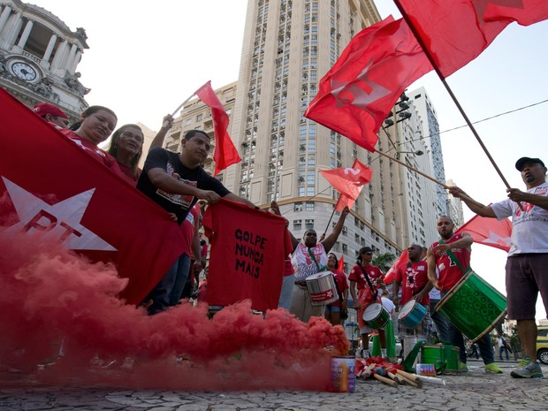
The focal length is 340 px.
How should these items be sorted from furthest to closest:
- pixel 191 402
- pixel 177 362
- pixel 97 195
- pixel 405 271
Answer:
pixel 405 271
pixel 97 195
pixel 177 362
pixel 191 402

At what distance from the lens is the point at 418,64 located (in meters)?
3.87

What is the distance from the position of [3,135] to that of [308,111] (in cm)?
305

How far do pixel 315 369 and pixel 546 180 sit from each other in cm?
351

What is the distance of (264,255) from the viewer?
321 cm

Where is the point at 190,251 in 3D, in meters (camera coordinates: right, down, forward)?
(-0.76, 0.42, 3.10)

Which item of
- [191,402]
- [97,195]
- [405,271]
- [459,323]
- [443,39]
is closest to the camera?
[191,402]

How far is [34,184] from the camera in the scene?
2225 mm

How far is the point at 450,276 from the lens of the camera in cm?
489

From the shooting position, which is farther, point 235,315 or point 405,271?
point 405,271

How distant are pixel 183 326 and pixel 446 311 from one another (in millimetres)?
3594

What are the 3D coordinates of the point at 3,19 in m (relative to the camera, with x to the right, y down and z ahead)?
(-30.05, -20.69, 37.94)

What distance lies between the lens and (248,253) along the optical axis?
3.09m

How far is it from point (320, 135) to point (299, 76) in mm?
9804

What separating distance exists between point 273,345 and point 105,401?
1.04 m

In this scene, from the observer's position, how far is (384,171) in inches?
2254

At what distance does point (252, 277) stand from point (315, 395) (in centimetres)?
118

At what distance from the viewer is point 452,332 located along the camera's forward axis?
15.8 ft

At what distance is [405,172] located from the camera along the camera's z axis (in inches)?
2506

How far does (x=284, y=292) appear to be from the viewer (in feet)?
15.3

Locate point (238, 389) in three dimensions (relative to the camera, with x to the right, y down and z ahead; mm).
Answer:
(-218, 1118, 2080)

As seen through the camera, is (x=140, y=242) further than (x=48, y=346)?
Yes
